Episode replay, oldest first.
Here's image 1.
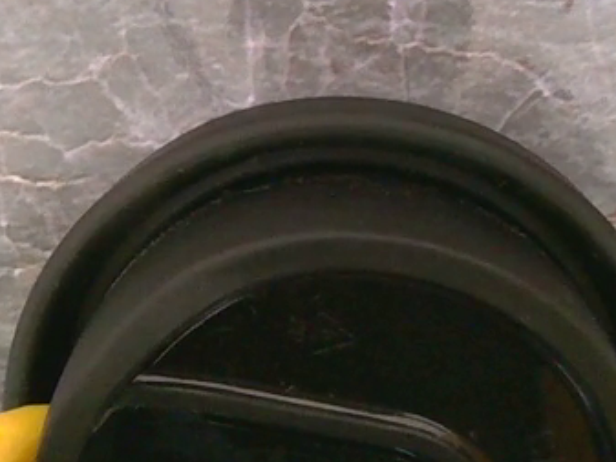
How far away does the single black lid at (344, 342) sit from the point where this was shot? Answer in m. 0.074
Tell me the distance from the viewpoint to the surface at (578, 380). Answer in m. 0.073
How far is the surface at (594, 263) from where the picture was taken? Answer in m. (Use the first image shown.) 0.084
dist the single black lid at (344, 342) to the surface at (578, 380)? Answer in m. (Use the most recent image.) 0.024
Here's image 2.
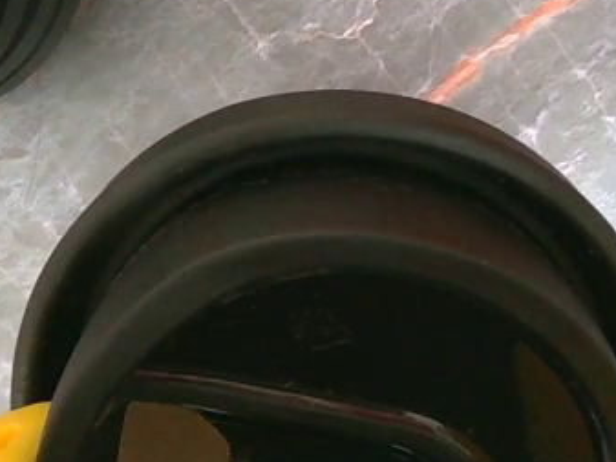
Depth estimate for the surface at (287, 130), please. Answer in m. 0.083
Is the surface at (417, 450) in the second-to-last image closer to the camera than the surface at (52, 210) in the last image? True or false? True
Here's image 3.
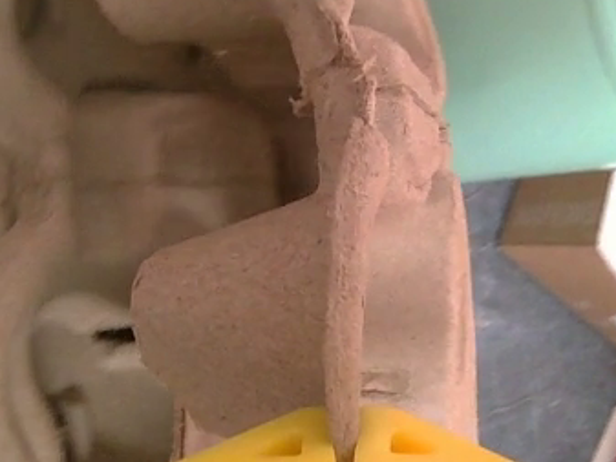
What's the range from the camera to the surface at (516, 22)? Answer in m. 0.212
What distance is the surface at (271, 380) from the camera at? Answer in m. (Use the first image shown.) 0.075
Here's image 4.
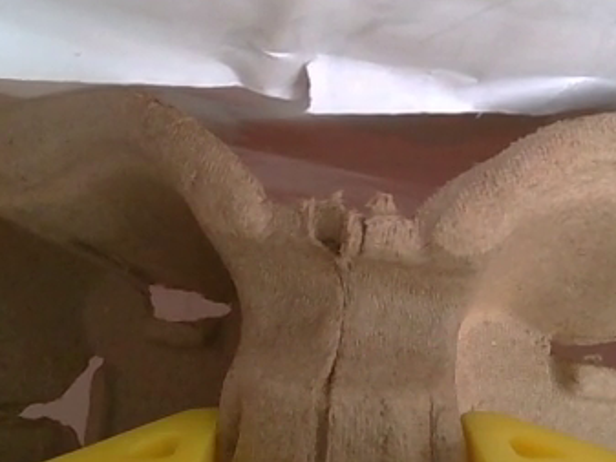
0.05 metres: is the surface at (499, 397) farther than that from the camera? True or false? True
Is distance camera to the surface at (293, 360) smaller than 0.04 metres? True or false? False
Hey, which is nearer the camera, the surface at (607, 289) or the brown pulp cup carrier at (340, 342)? brown pulp cup carrier at (340, 342)
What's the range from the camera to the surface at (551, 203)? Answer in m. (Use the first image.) 0.082
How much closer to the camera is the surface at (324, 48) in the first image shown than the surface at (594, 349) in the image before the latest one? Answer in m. 0.317
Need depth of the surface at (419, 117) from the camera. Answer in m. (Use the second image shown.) 0.083
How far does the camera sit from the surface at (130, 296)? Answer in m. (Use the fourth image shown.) 0.122
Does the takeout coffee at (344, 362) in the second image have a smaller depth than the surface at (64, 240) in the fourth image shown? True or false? True
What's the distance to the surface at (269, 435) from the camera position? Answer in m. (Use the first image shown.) 0.077
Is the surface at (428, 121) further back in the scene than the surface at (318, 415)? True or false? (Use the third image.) True
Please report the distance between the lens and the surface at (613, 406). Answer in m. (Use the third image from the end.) 0.076
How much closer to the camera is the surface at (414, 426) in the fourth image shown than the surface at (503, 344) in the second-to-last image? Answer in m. 0.285
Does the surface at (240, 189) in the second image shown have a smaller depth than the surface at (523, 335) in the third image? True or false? True
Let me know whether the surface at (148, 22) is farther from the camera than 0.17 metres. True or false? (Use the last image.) False
